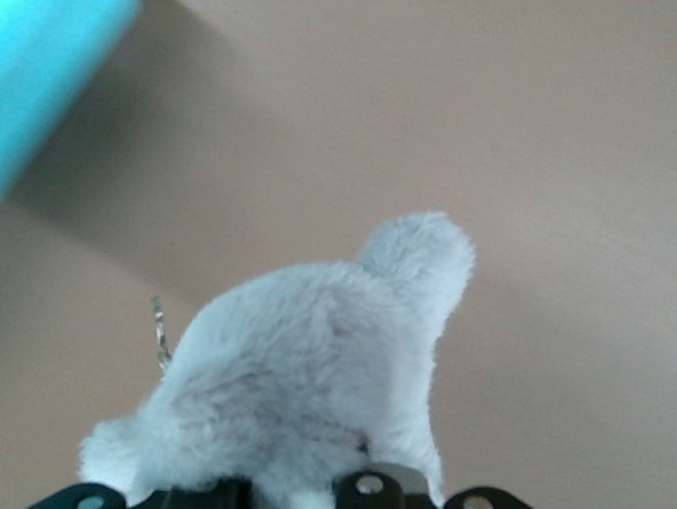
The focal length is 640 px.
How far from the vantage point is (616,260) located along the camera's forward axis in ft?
1.176

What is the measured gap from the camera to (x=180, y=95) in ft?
1.118

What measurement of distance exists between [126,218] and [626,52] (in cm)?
28.7

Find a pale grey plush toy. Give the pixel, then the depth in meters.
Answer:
(304, 375), 0.130 meters

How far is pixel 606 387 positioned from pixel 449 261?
0.795 ft

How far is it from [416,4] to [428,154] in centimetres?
8.0

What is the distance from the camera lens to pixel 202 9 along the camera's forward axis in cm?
33.2

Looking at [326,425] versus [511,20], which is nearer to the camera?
[326,425]

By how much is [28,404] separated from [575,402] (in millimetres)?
318

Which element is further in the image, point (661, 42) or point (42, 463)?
point (42, 463)

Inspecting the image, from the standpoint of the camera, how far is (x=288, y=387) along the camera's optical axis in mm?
128

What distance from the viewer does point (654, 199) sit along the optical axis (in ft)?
1.154

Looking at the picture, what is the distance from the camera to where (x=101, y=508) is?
112 millimetres

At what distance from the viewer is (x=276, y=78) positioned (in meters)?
0.339

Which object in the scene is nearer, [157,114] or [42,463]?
[157,114]

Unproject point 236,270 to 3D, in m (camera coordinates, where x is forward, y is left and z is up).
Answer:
(0.360, 0.057, -0.008)

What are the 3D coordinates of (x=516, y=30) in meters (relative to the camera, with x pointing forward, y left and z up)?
(0.334, -0.095, 0.120)

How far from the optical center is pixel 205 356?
136mm
